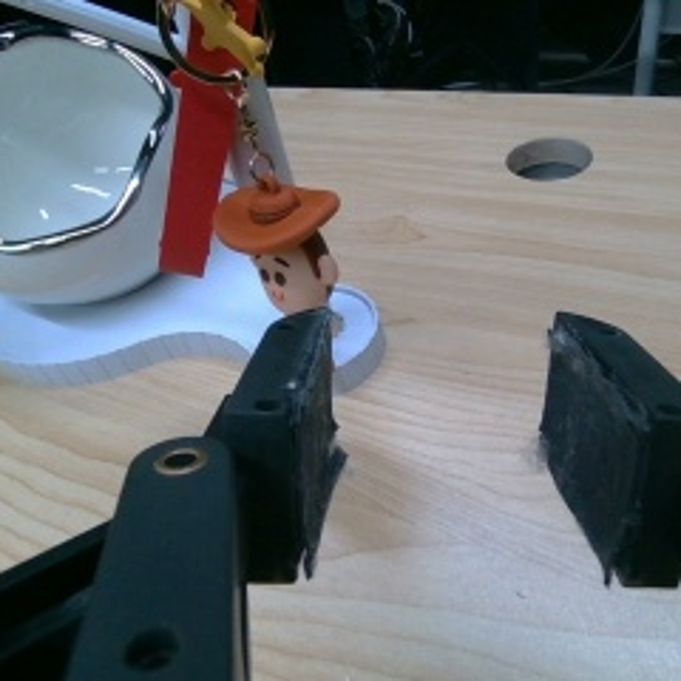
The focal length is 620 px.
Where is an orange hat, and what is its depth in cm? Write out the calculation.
Position in the image: (268, 217)
Endpoints: (221, 240), (323, 190)
Apparent size = sqrt((323 - 221)**2 + (240 - 190)**2) = 114 px
Physical size ~ 3.5 cm
Distance = focal length * physical size / apparent size = 620 * 3.5 / 114 = 19.0 cm
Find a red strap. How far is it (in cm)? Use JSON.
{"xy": [205, 123], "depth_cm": 18.5}
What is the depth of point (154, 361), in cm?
29.4
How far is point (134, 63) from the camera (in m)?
0.293
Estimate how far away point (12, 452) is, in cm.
26.9
